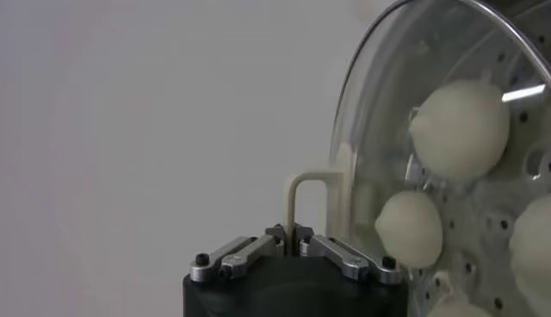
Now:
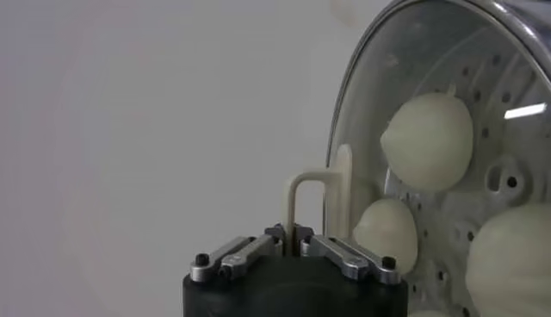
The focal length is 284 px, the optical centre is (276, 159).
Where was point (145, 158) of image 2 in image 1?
[161, 141]
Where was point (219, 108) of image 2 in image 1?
[237, 94]
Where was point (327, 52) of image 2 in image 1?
[347, 42]
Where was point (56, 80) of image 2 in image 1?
[76, 58]
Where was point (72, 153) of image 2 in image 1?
[89, 132]
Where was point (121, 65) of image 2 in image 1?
[141, 46]
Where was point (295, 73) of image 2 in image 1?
[314, 61]
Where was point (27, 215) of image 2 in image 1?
[43, 192]
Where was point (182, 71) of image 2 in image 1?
[202, 55]
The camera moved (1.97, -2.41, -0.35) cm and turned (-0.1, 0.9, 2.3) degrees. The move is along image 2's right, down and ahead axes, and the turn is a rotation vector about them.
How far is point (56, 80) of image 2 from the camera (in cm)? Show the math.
In image 1: (76, 58)
Lens distortion: small
Without the rotation = (76, 58) rotated by (0.1, -0.9, -2.3) degrees = (65, 65)
Disparity in y = 65 - 80 = -15 px
Pixels from centre = 65 - 159 = -94 px
Depth = (focal length · move down - pixels from centre · move ahead) / disparity = (284 · (-2.41) - (-94) · (-0.35)) / (-15) = (-684.44 - 32.9) / (-15) = -717.34 / (-15) = 47.8 cm
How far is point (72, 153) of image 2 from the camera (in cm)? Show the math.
In image 1: (89, 132)
Lens distortion: small
Without the rotation = (89, 132) rotated by (0.1, -0.9, -2.3) degrees = (82, 139)
Disparity in y = 139 - 153 = -14 px
Pixels from centre = 139 - 159 = -20 px
Depth = (focal length · move down - pixels from centre · move ahead) / disparity = (284 · (-2.41) - (-20) · (-0.35)) / (-14) = (-684.44 - 7) / (-14) = -691.44 / (-14) = 49.4 cm
